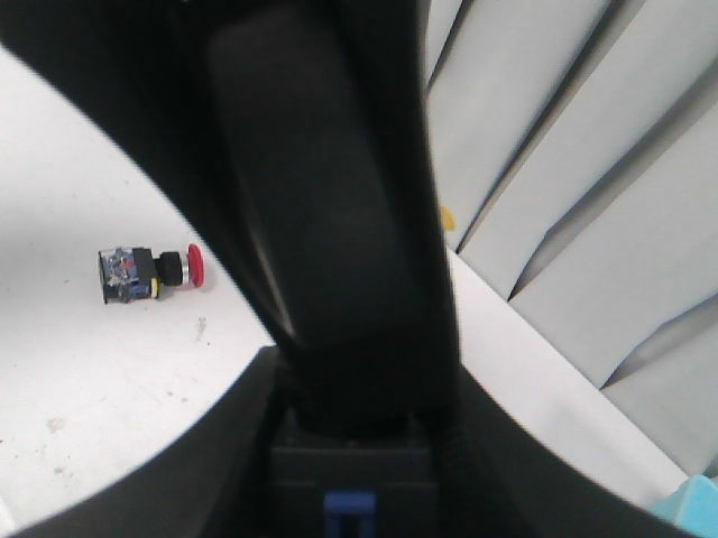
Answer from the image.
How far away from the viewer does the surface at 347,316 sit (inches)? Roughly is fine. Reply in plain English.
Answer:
The distance from the camera to the surface at 347,316 is 3 inches.
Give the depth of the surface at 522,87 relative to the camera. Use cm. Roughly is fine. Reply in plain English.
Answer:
The surface at 522,87 sits 50 centimetres from the camera.
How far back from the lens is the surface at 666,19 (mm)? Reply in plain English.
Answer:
The surface at 666,19 has a depth from the camera of 394 millimetres.
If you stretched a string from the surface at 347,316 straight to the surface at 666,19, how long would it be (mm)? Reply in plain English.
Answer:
The distance separating the surface at 347,316 and the surface at 666,19 is roughly 420 millimetres.
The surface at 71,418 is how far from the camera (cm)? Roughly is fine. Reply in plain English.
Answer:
Measured from the camera, the surface at 71,418 is 38 centimetres away.
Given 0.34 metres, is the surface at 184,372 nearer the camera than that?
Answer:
Nope.
